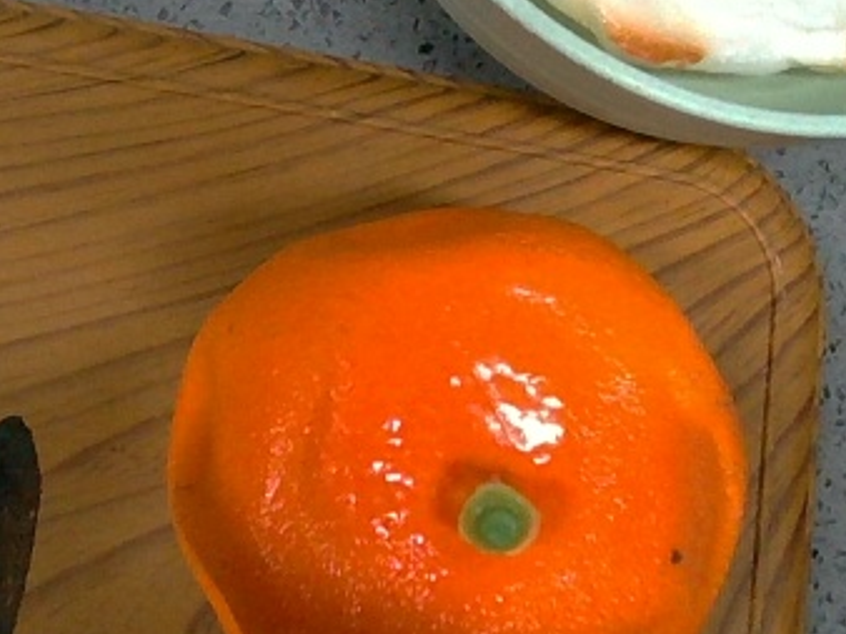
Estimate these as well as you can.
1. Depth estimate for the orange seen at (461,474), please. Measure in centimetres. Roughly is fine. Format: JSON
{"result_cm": 11}
